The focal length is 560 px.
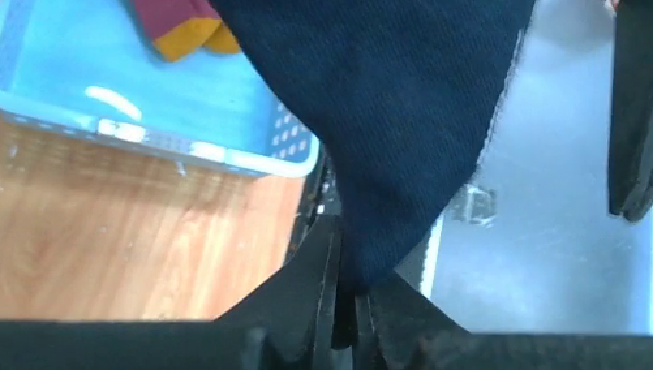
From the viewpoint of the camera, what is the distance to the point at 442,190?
0.310 feet

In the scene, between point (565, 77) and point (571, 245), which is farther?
point (565, 77)

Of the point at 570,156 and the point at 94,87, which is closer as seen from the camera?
the point at 94,87

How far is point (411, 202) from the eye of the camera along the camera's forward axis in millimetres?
94

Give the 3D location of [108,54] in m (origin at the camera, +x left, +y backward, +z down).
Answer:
(0.163, -0.424, -0.099)

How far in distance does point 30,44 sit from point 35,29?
0.013m

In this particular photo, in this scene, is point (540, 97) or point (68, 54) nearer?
point (68, 54)

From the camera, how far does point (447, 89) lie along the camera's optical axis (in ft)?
0.292

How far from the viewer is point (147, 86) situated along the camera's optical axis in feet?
1.424

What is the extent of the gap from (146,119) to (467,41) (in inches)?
14.90

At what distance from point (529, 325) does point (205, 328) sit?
1.971ft

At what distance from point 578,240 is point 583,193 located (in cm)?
5.9

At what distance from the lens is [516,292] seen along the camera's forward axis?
0.578m

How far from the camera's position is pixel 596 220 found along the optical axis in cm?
65.9

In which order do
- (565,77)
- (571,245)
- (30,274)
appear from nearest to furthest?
(30,274), (571,245), (565,77)

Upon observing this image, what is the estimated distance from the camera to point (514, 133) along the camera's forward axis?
61.7 centimetres

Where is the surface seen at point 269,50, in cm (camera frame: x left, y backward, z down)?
(0.9, -8.9, -2.1)

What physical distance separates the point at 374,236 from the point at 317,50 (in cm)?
3.3

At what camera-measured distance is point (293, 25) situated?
87 millimetres

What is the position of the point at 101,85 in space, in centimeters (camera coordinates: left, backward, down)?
(16.6, -41.7, -7.4)

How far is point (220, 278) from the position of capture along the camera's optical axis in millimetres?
439

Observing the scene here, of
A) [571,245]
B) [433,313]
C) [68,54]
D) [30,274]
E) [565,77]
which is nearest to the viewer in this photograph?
[433,313]
